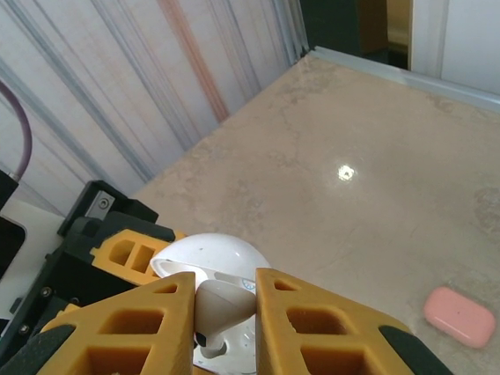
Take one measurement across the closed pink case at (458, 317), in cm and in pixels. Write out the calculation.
Actual size ≈ 4.3 cm
Edge pixels: (449, 334), (470, 299)
Size in pixels = sqrt((470 - 449)^2 + (334 - 299)^2) = 41 px
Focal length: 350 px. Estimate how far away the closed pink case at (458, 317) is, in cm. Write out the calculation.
Depth = focal length * actual size / size in pixels = 350 * 4.3 / 41 = 36.7 cm
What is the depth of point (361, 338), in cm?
6.0
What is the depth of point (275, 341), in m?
0.060
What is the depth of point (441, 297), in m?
0.377
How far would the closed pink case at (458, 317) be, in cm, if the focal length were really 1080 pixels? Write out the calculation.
Depth = focal length * actual size / size in pixels = 1080 * 4.3 / 41 = 113.3 cm
